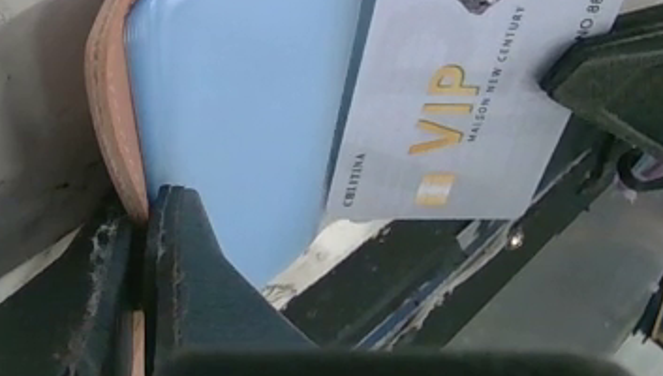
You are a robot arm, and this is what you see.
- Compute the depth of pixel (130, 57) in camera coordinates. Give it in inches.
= 4.7
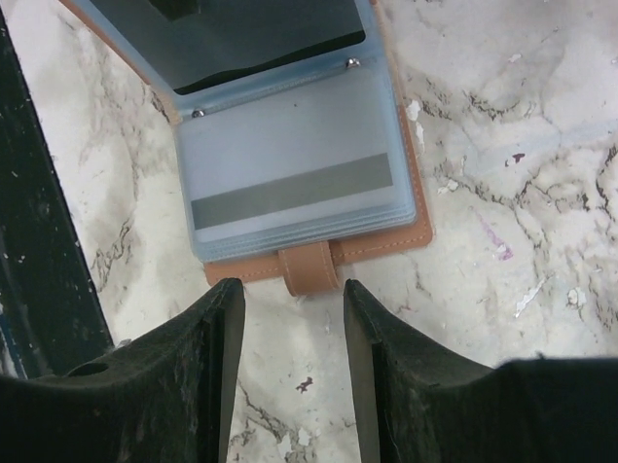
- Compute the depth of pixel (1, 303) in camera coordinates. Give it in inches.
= 9.0
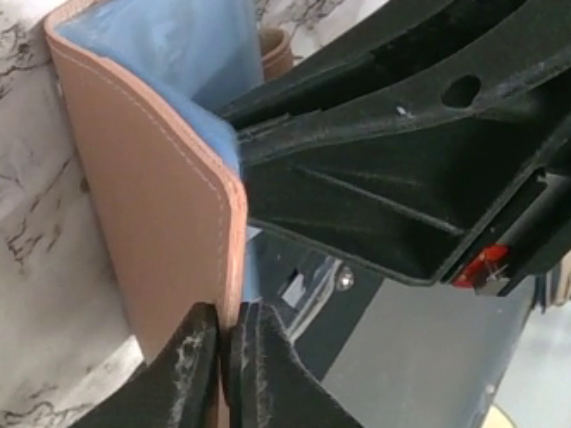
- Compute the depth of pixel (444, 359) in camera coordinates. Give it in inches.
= 24.0
